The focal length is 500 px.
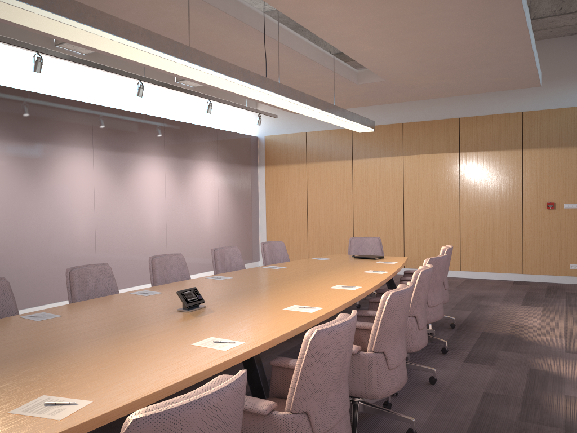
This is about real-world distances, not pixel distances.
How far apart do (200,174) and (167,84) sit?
2.87 metres

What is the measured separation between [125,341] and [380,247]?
5.21 m

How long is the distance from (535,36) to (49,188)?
821cm

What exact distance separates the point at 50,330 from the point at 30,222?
14.3ft

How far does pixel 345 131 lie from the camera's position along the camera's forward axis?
10.6 meters

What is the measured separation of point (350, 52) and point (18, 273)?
5061 millimetres

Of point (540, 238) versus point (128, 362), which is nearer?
point (128, 362)

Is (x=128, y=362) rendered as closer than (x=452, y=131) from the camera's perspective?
Yes

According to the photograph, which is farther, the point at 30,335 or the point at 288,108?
the point at 288,108

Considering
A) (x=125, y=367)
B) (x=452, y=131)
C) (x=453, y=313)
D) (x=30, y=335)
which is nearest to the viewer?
(x=125, y=367)

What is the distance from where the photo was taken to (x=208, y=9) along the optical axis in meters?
4.16

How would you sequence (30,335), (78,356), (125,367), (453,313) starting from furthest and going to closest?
1. (453,313)
2. (30,335)
3. (78,356)
4. (125,367)

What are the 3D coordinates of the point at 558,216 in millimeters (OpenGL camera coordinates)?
(4704, 5, -8718)

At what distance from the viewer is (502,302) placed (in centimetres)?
719

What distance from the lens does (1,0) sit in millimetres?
2231

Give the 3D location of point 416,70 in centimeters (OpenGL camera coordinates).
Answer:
(158, 181, -618)

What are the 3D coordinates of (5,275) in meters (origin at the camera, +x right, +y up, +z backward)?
(-3.64, -0.76, -6.43)

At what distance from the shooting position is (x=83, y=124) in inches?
294

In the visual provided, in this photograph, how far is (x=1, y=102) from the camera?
21.0 ft

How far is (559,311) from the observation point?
6.55 metres

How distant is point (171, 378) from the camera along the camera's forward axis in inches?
82.8

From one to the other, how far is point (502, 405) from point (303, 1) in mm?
3422

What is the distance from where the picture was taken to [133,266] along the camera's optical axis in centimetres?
833
